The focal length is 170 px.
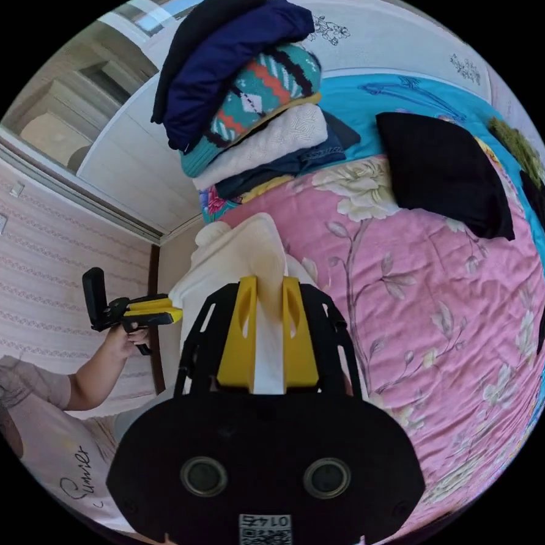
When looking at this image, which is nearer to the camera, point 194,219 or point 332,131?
point 332,131

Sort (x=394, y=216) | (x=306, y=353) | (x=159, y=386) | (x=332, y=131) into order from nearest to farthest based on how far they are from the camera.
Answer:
(x=306, y=353)
(x=394, y=216)
(x=332, y=131)
(x=159, y=386)

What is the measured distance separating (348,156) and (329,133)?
6.4 centimetres

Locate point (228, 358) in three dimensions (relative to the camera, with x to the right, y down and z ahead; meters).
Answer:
(-0.018, 0.036, 0.064)

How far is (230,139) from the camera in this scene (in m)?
0.246

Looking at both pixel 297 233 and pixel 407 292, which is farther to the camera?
pixel 297 233

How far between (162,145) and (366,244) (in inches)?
42.23

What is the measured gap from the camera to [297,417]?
4.1cm

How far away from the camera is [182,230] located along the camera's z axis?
133.9cm

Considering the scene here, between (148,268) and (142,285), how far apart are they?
0.559 feet

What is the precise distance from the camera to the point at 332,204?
270 mm

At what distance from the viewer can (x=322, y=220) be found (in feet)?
0.884

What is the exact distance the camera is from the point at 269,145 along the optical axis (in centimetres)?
27.5

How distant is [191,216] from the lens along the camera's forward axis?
1.280 m

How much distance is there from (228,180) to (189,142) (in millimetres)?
126

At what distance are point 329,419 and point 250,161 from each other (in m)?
0.381

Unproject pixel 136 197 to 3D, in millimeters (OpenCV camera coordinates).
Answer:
(-948, -536, 896)

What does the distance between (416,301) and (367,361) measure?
11.2 cm

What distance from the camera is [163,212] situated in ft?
3.701

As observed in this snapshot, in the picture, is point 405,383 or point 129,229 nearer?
point 405,383

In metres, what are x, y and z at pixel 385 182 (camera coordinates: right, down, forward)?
(0.212, -0.169, 0.254)

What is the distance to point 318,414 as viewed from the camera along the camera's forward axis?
0.136 feet

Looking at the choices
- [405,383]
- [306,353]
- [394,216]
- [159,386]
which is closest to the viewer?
[306,353]
